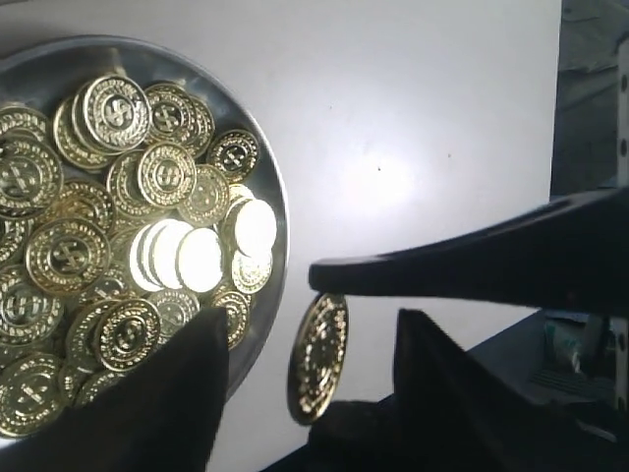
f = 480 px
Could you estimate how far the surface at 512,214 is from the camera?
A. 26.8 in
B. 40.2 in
A
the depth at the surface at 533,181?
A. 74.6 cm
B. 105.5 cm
A
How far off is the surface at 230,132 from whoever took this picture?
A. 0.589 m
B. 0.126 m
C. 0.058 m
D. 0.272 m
D
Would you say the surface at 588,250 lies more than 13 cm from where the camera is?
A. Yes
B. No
B
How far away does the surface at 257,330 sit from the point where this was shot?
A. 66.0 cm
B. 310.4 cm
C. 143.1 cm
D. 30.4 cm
D
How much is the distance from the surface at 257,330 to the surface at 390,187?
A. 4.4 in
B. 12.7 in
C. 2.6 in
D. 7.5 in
D
